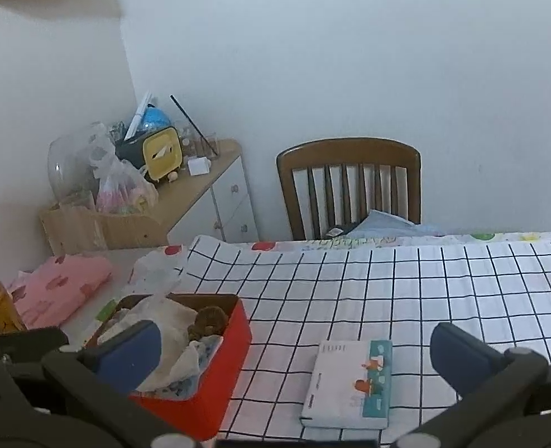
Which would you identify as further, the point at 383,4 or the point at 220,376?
the point at 383,4

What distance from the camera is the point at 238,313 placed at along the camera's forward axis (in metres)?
0.493

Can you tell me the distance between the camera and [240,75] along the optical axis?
4.217 ft

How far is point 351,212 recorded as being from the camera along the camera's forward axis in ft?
4.365

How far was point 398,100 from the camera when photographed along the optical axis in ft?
3.978

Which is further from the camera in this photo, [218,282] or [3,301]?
[218,282]

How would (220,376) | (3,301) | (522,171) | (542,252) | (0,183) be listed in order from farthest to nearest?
(522,171), (0,183), (542,252), (3,301), (220,376)

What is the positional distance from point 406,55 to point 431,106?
181 millimetres

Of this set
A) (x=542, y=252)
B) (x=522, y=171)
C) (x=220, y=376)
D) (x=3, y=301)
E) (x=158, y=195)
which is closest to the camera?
(x=220, y=376)

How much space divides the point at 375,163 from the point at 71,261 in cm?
86.3

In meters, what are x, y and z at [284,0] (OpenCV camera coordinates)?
(0.022, -0.687, 1.153)

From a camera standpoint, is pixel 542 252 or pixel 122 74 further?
pixel 122 74

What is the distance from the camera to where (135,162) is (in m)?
1.086

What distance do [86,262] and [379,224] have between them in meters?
0.788

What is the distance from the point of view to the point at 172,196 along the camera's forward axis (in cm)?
104.3

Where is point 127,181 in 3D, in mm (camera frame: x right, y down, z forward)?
(-352, -100, 945)

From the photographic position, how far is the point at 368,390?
1.262ft

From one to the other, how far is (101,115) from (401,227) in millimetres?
968

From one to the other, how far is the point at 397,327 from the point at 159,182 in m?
0.866

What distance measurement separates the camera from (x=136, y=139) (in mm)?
1099

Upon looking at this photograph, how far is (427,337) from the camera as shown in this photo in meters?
0.466

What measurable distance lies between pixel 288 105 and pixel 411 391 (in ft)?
3.488

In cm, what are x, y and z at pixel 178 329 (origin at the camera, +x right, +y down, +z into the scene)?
(-10.8, 11.6, 44.2)
